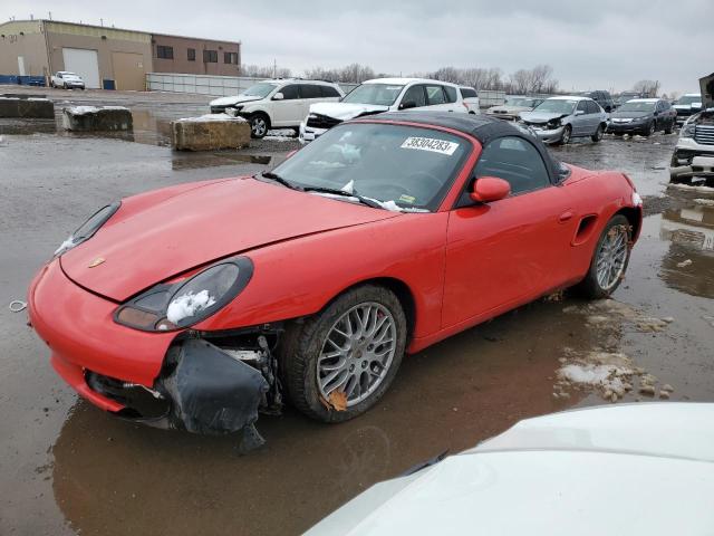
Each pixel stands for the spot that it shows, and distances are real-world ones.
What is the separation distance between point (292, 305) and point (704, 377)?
273 centimetres

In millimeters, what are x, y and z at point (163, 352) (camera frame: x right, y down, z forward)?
(-782, 340, 2262)

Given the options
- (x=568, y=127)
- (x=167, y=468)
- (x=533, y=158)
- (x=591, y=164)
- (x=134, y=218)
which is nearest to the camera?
(x=167, y=468)

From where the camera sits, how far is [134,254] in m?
2.74

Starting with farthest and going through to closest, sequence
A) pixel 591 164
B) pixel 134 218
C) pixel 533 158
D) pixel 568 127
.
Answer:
pixel 568 127 > pixel 591 164 > pixel 533 158 > pixel 134 218

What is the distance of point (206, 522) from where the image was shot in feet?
7.31

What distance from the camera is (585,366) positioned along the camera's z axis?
11.8 feet

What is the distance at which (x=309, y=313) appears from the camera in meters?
2.52

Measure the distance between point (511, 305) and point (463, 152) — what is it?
3.42 ft

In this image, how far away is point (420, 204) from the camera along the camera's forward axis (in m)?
3.20

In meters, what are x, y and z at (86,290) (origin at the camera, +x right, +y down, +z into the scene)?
(-1.25, 0.11, 2.58)

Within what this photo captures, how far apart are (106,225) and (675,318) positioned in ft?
13.8

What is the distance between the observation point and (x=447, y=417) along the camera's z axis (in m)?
3.00

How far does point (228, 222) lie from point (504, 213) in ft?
5.52

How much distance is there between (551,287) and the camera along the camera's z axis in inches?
158

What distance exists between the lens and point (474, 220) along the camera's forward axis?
3.27m

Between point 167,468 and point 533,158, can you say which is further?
point 533,158

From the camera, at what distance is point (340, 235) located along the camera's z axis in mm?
2754

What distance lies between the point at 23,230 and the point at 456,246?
4.87 m

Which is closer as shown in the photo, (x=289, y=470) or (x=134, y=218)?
(x=289, y=470)

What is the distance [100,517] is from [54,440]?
62 centimetres

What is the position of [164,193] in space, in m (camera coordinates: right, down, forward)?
(-1.29, -0.50, 3.76)

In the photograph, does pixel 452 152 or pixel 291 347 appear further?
pixel 452 152
